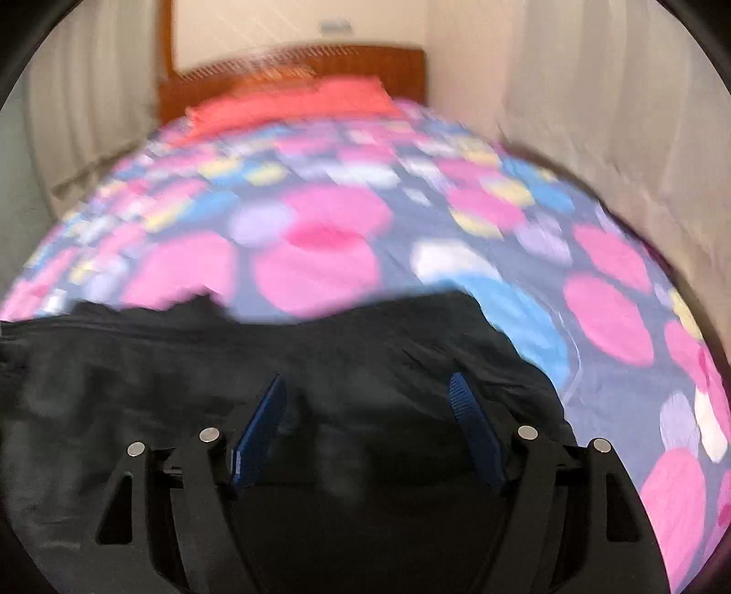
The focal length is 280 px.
- In this picture, how far from the camera is point 260,148? Tell me briefly.
- Close to 58.5 cm.
- Along the viewing direction, how far away is point 362,92? Tell me briefly.
- It's about 92.6 cm away.
- How far is it from point 410,228 over to point 392,128? Tell me briefly.
- Just about 62.7 cm.
